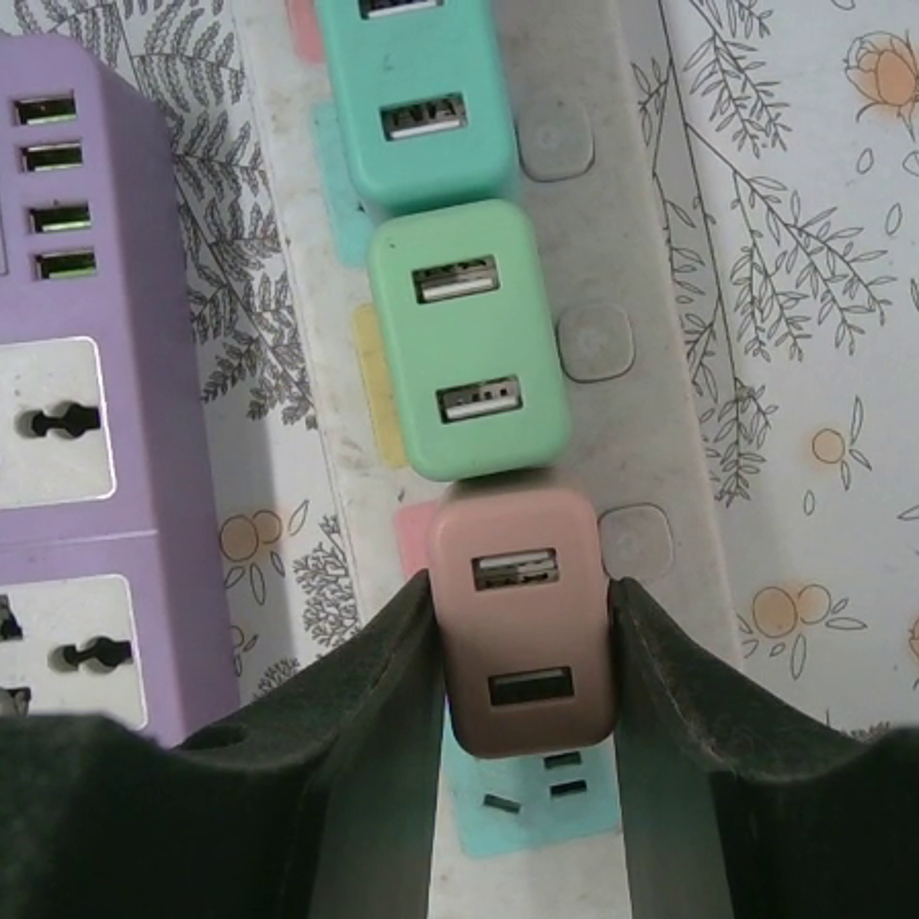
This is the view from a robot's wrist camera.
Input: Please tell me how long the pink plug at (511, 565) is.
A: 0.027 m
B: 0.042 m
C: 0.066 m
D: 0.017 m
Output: B: 0.042 m
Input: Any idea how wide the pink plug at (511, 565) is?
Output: 0.024 m
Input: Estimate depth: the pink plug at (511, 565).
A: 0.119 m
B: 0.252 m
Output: A: 0.119 m
